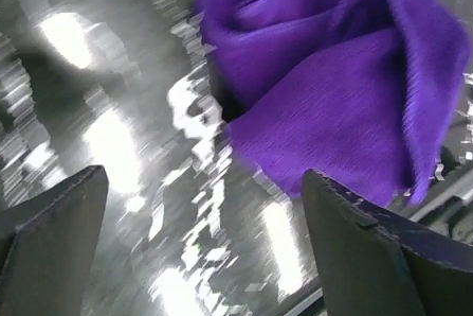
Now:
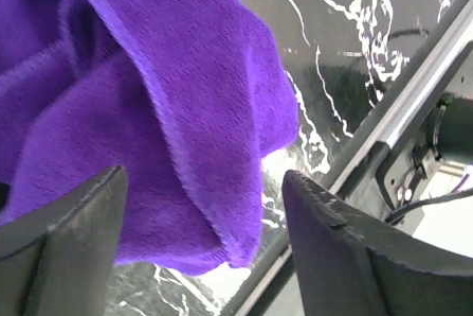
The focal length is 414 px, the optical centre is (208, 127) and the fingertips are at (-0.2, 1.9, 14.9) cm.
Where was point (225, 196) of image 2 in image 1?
[424, 147]
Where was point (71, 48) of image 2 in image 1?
[336, 20]
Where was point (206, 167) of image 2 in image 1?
[419, 122]
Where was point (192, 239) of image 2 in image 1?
[388, 170]
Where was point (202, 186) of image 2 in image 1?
[416, 133]
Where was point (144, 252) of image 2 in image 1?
[352, 167]
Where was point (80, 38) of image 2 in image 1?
[347, 16]
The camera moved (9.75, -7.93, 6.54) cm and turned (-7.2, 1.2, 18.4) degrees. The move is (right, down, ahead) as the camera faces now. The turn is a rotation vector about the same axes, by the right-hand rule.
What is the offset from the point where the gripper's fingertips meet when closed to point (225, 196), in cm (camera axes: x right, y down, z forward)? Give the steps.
Same point in image 1: (424, 147)
Lens distortion: small
Corrected for the turn = (424, 147) rotated by (7.2, -1.2, -18.4) degrees = (403, 28)
Parallax in x = 403 - 225 = 178 px
Pixels from centre = 403 - 208 = 195 px
Depth = (focal length * move right - pixels from centre * move ahead) / parallax = (414 * 9.75 - 195 * 6.54) / 178 = (4036.5 - 1275.3) / 178 = 2761.2 / 178 = 15.5 cm
Right of the camera = (x - centre x) * depth / focal length = (225 - 208) * 15.5 / 414 = 0.6 cm
Down from the camera = (y - centre y) * depth / focal length = (196 - 127) * 15.5 / 414 = 2.6 cm
From the fingertips = (right, down, depth) - fingertips = (0.6, 2.6, 15.5) - (-0.2, 1.9, 14.9) = (0.8, 0.7, 0.6) cm
Would the fingertips close on that exact spot? yes
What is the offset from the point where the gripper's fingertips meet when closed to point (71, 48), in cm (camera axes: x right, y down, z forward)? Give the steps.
Same point in image 1: (336, 20)
Lens distortion: small
Corrected for the turn = (336, 20) rotated by (7.2, -1.2, -18.4) degrees = (282, -72)
Parallax in x = 282 - 71 = 211 px
Pixels from centre = 282 - 208 = 74 px
Depth = (focal length * move right - pixels from centre * move ahead) / parallax = (414 * 9.75 - 74 * 6.54) / 211 = (4036.5 - 483.96) / 211 = 3552.54 / 211 = 16.8 cm
Right of the camera = (x - centre x) * depth / focal length = (71 - 208) * 16.8 / 414 = -5.6 cm
Down from the camera = (y - centre y) * depth / focal length = (48 - 127) * 16.8 / 414 = -3.2 cm
From the fingertips = (right, down, depth) - fingertips = (-5.6, -3.2, 16.8) - (-0.2, 1.9, 14.9) = (-5.4, -5.1, 1.9) cm
Would the fingertips close on that exact spot? no
